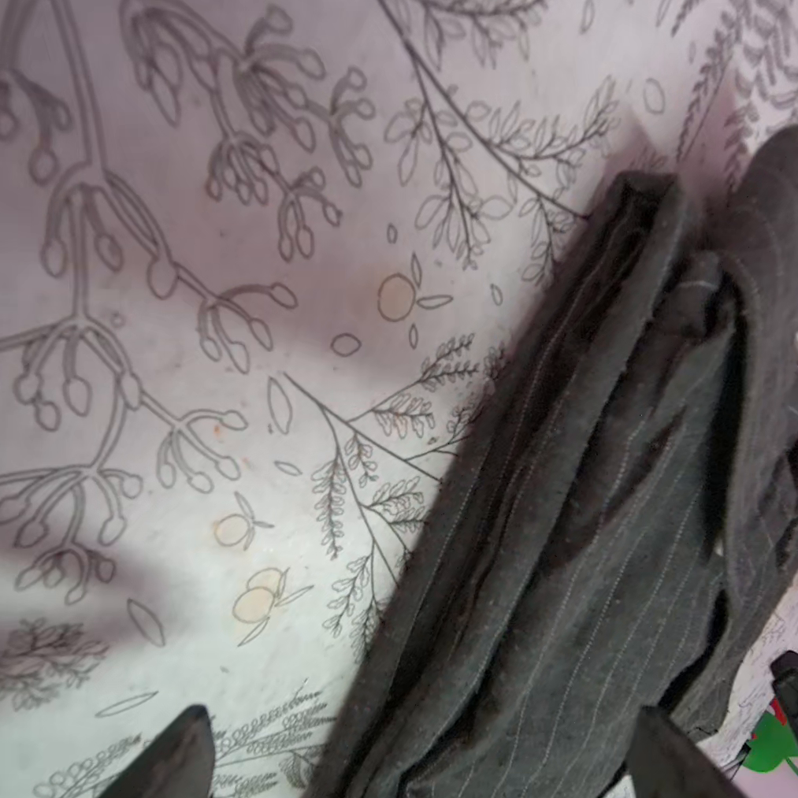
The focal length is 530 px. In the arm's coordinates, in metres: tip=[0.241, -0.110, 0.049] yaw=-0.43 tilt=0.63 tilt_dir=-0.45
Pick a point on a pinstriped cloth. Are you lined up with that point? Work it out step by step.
Pinstriped cloth: at (643, 484)
Where the gripper would land if lowered vertically: (313, 589)
Offset right in the image ~ 0.070 m
Offset up in the image ~ 0.021 m
Image right, in the arm's axes = (cos(yaw), sin(yaw)) = (cos(-0.43), sin(-0.43)) = (0.909, -0.417)
Image up, in the arm's axes = (-sin(yaw), cos(yaw)) = (0.417, 0.909)
Move = offset right * image right + offset up * image up = 0.070 * (0.909, -0.417) + 0.021 * (0.417, 0.909) = (0.072, -0.010) m
New position = tip + move = (0.241, -0.110) + (0.072, -0.010) = (0.313, -0.120) m
Distance to move = sqrt(0.072**2 + (-0.010)**2) = 0.073 m
Lined up (within 0.02 m)? 0.073 >= 0.02, so no
